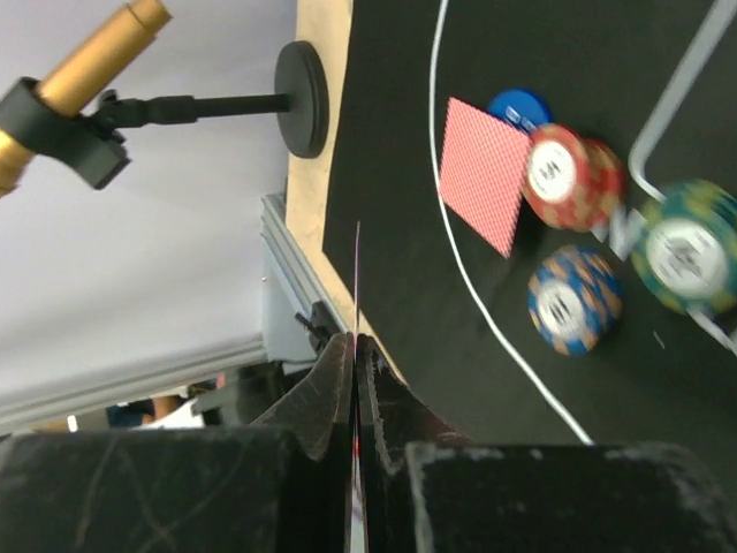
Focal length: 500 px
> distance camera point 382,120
0.376 m.
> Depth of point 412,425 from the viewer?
0.081 m.
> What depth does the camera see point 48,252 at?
0.588 m.
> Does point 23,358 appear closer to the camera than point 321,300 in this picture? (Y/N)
N.
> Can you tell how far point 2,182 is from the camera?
0.402 m.
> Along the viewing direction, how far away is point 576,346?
0.233 m.
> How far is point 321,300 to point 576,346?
0.362 m.
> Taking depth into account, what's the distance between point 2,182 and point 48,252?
0.209 m.
